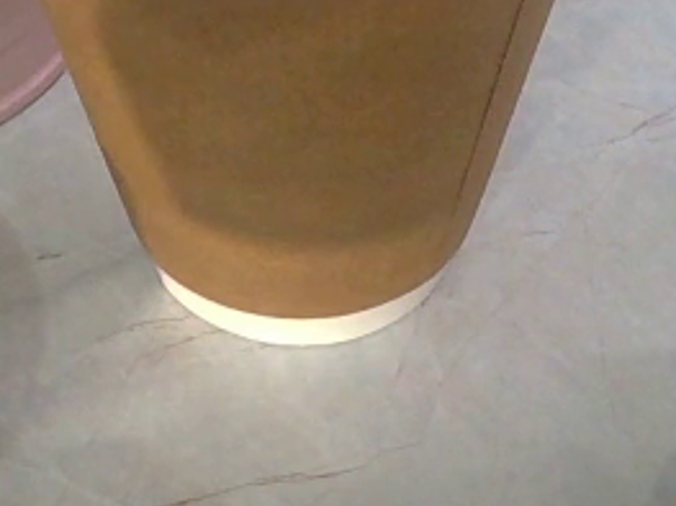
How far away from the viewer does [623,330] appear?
0.185 metres

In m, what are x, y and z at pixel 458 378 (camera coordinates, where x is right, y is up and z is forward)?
(0.021, -0.022, 0.178)

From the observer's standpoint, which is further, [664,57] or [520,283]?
[664,57]

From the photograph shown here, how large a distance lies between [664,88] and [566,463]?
0.316 ft

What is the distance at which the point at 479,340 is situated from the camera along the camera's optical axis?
0.601 ft

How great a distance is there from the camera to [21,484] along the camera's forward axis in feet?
0.537

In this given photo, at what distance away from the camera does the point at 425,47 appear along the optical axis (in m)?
0.117

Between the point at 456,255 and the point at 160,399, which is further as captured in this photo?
the point at 456,255

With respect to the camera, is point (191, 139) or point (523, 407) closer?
point (191, 139)

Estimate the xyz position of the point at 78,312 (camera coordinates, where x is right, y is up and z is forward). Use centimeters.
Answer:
(-4.8, -1.1, 18.6)

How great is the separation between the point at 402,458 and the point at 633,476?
0.037 m

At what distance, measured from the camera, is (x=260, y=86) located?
0.119 metres

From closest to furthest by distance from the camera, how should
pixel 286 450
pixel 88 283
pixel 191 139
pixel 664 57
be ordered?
pixel 191 139 < pixel 286 450 < pixel 88 283 < pixel 664 57

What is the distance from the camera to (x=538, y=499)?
6.47 inches

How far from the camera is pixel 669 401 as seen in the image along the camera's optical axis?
0.176 metres

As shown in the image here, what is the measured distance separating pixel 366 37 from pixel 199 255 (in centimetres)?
5.9

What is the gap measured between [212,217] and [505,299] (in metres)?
0.066

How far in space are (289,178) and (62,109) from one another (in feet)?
0.334

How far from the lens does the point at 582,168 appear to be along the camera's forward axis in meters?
0.210

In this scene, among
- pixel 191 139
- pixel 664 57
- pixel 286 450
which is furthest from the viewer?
pixel 664 57

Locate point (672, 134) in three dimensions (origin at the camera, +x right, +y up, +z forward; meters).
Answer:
(0.070, 0.025, 0.217)

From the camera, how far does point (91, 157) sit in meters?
0.210
